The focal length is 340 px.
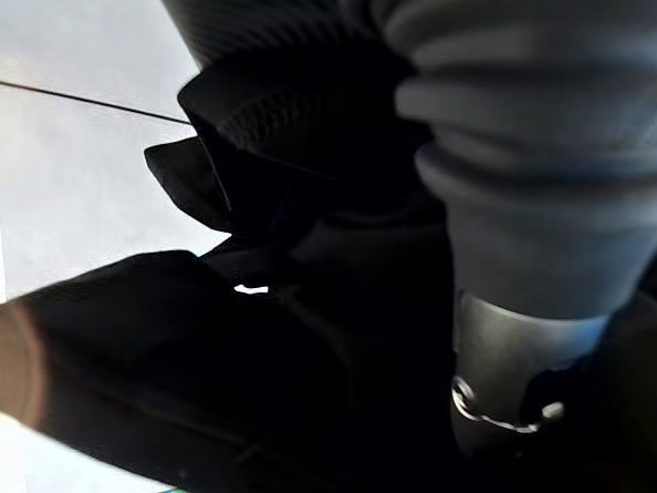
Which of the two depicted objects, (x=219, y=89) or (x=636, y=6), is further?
(x=219, y=89)

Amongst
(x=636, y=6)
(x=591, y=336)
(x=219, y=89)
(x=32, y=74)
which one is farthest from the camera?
(x=32, y=74)

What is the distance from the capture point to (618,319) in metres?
0.083

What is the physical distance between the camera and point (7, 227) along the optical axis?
0.456m

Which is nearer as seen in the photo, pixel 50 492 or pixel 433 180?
pixel 433 180

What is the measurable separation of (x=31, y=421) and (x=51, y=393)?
0.011m

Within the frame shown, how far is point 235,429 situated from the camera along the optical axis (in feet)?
0.265

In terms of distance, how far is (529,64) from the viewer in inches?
1.81

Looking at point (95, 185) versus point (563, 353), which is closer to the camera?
point (563, 353)

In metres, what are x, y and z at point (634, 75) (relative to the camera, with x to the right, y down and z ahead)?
(0.040, -0.022, 0.043)

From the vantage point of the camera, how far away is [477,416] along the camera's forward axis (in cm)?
7.7

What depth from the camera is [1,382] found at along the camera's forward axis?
0.299 feet

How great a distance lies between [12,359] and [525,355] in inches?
4.99

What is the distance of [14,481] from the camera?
0.482m

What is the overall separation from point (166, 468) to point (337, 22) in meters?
0.104

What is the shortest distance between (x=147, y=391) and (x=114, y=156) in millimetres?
520

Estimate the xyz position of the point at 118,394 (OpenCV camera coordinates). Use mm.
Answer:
(-51, 36, 83)

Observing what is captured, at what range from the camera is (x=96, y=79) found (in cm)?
48.8

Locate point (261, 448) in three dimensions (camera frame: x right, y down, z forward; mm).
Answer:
(-16, 48, 79)

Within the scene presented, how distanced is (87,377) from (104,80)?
0.537 meters

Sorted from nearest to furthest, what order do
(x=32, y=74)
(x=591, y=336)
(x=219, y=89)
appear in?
(x=591, y=336) → (x=219, y=89) → (x=32, y=74)

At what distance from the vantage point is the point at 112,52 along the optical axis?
1.617 feet
